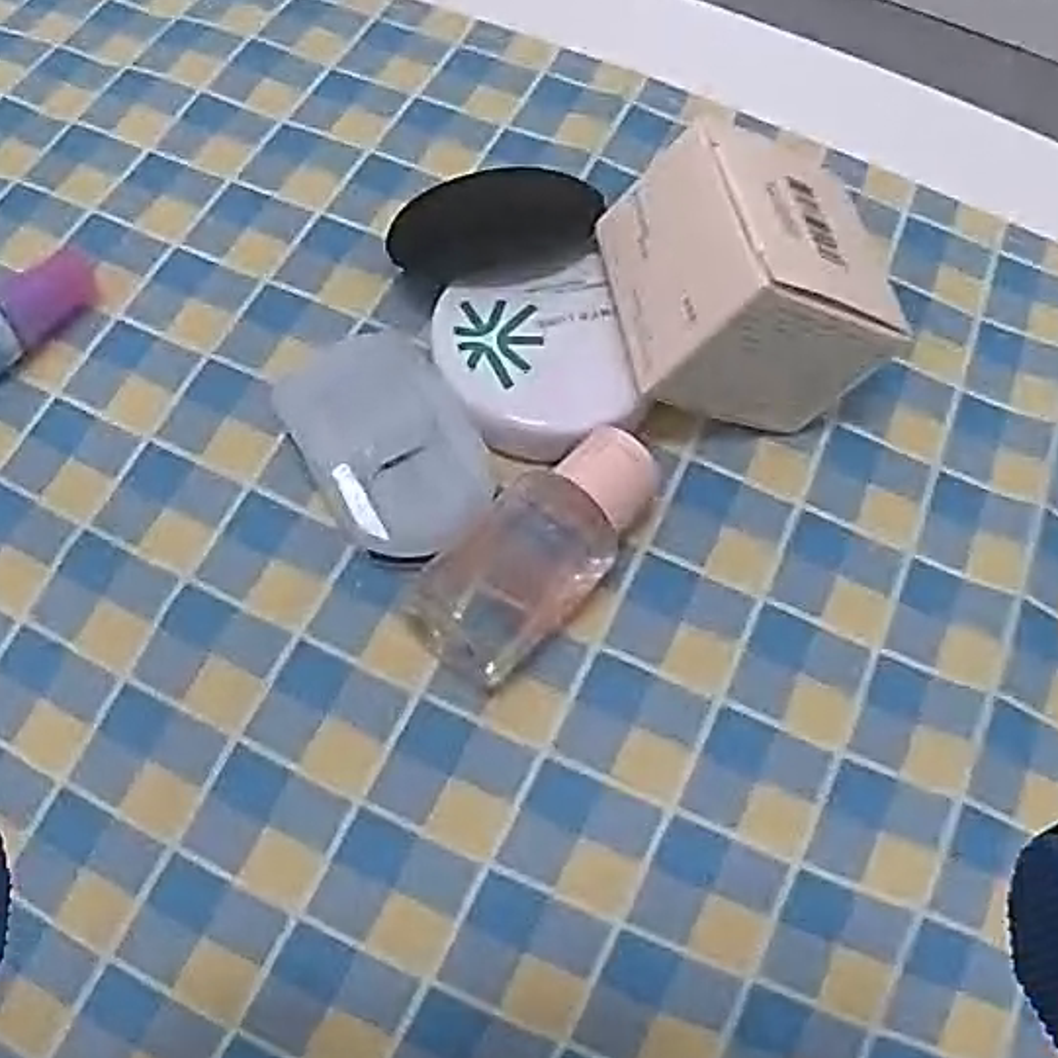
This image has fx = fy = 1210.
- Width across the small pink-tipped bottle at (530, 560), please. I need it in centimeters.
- About 2.8 cm.
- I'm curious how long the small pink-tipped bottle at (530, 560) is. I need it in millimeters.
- I'd say 63 mm.
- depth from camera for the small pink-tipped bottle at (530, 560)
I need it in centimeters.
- Looks like 25.5 cm.
